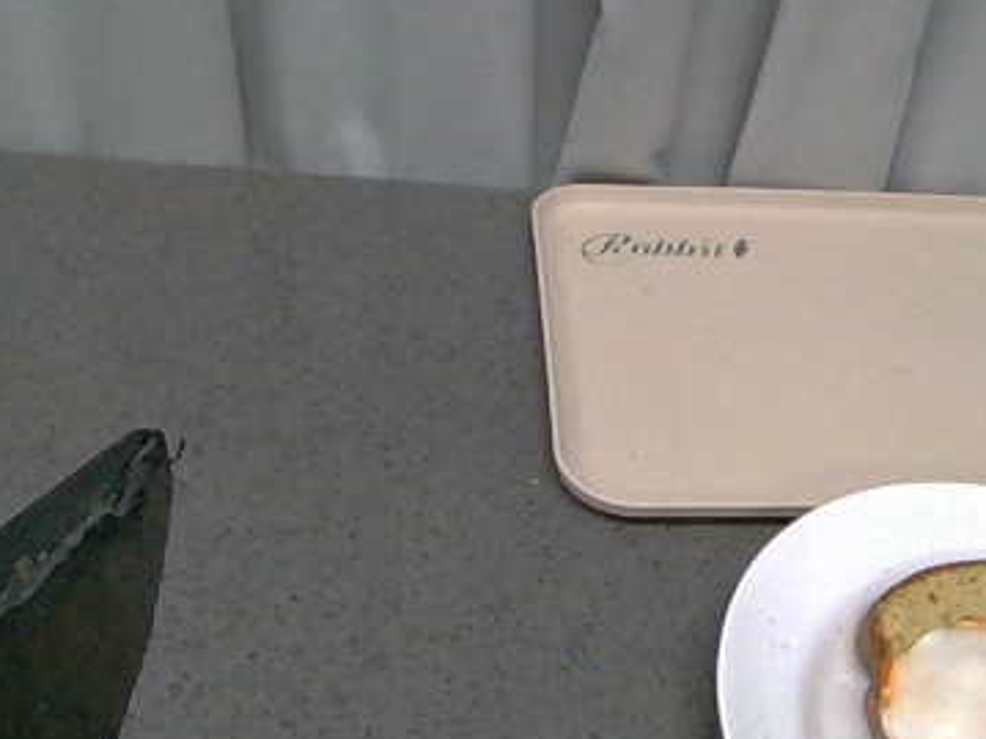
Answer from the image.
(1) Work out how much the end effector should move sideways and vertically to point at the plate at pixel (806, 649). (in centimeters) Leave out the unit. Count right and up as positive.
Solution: 9.5, -24.8
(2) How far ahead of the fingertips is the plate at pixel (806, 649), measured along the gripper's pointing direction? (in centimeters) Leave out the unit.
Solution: 19.3
